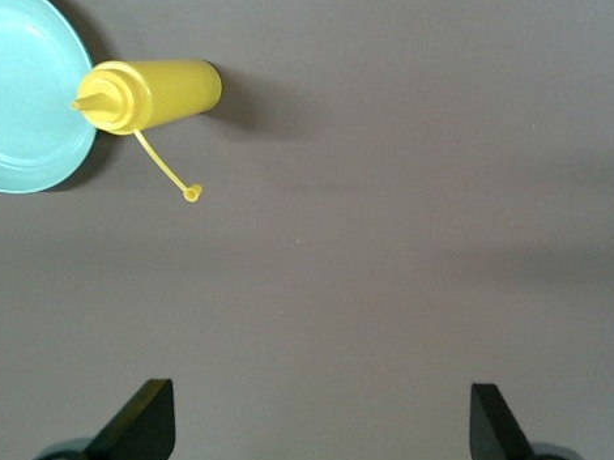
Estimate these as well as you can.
1. Horizontal alignment with the yellow squeeze bottle requires moving which way, left or right? Tell me briefly.
Looks like left.
2. how much further does the gripper need to advance to be level with the yellow squeeze bottle
Tell me briefly.
About 169 millimetres along the axis.
3. What vertical offset, in the gripper frame, lies between the yellow squeeze bottle and the gripper's approach axis? Tell me briefly.
About 112 millimetres up.
